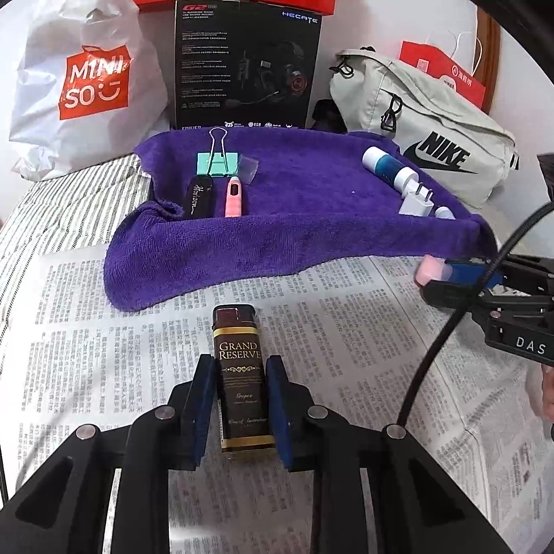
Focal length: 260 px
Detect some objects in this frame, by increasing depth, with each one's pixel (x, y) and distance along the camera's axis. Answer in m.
1. pink pen: [233, 207], 0.185 m
2. white power adapter: [417, 203], 0.205 m
3. purple towel: [311, 200], 0.228 m
4. teal binder clip: [213, 164], 0.243 m
5. blue white tube: [385, 166], 0.262 m

